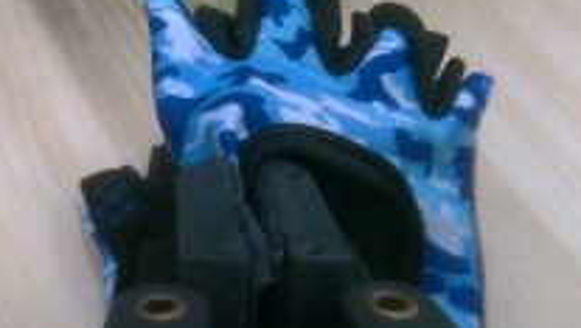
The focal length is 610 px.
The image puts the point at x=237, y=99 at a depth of 108 mm.
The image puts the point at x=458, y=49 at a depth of 260 mm.
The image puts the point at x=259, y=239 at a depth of 87 mm.
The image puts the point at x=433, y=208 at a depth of 128 mm.
